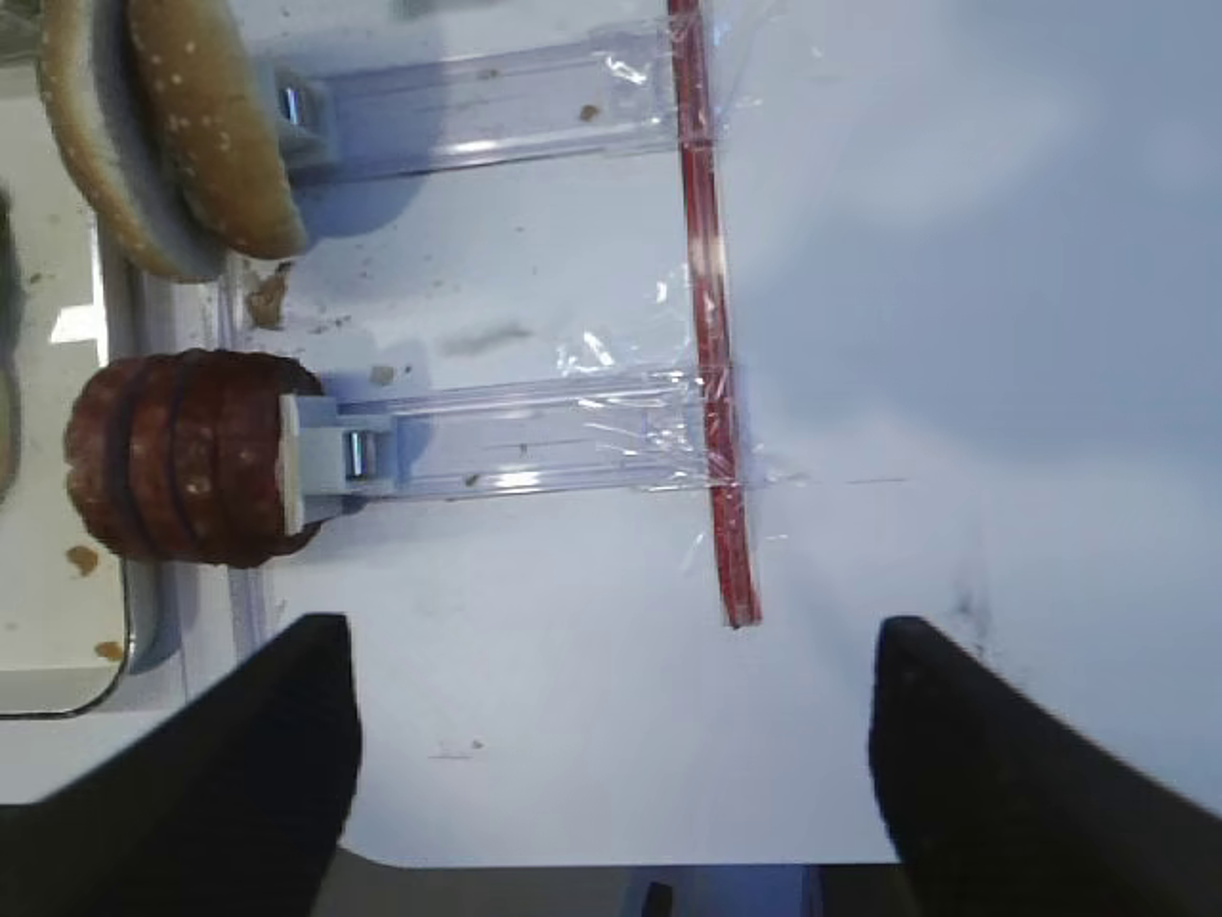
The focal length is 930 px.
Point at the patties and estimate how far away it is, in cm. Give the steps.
Position in the image: (180, 459)
Edge pixels: (186, 560), (195, 350)
Apparent size = sqrt((195 - 186)^2 + (560 - 350)^2) = 210 px
True size ≈ 6.1 cm
Depth = focal length * true size / apparent size = 930 * 6.1 / 210 = 27.0 cm
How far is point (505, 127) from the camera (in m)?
0.305
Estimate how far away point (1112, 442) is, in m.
0.279
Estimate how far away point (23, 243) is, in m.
0.329
